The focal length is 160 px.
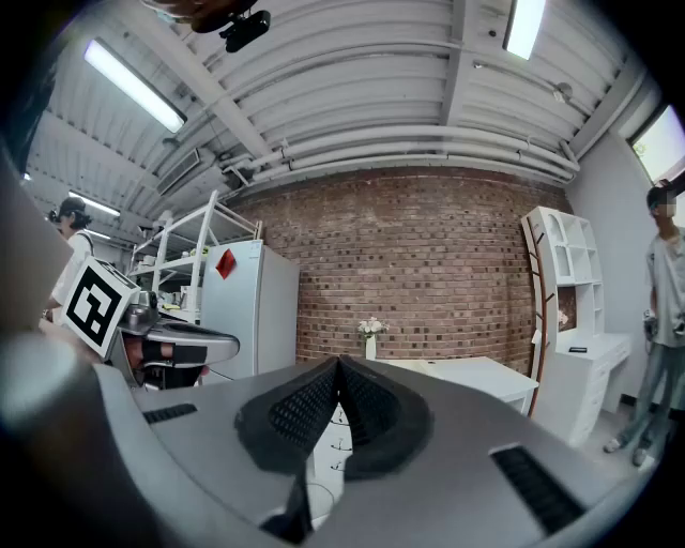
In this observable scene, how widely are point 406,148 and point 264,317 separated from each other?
5.629 feet

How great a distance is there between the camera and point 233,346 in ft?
0.541

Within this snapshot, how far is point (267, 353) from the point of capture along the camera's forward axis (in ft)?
2.935

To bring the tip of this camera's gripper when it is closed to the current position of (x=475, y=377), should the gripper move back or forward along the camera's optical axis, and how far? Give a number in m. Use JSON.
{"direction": "forward", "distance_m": 0.565}

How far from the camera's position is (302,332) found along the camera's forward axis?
1.338 m

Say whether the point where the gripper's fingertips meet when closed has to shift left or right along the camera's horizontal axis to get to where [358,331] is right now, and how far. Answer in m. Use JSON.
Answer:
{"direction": "right", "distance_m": 0.135}

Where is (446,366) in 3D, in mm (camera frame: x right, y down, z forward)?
(717, 620, 903)

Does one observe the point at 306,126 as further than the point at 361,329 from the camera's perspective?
Yes

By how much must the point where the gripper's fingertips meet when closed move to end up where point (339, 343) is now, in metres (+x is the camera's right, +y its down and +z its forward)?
(-0.009, 0.493, 1.146)

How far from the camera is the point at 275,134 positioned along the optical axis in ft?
4.388

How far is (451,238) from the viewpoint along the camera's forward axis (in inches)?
46.48

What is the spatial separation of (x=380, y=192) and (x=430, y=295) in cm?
102.5

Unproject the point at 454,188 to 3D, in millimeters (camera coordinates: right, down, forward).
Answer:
(1060, -820, 1233)

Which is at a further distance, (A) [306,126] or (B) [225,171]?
(B) [225,171]

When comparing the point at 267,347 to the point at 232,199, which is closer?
the point at 267,347

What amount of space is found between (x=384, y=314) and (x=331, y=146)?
61.47 inches

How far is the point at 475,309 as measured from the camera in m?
1.045

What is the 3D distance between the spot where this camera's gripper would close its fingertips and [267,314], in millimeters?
938

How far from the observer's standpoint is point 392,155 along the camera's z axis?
1.244 m

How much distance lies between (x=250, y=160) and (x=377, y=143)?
1293mm

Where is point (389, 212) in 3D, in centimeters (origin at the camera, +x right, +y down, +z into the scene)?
(41.7, -56.0, 134.0)

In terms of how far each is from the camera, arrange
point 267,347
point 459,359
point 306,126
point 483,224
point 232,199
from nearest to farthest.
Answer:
1. point 267,347
2. point 459,359
3. point 483,224
4. point 306,126
5. point 232,199

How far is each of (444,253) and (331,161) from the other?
1.318 meters

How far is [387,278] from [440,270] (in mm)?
431

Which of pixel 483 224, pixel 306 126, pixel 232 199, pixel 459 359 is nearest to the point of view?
pixel 459 359

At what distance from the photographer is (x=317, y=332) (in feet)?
4.293

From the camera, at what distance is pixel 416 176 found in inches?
52.77
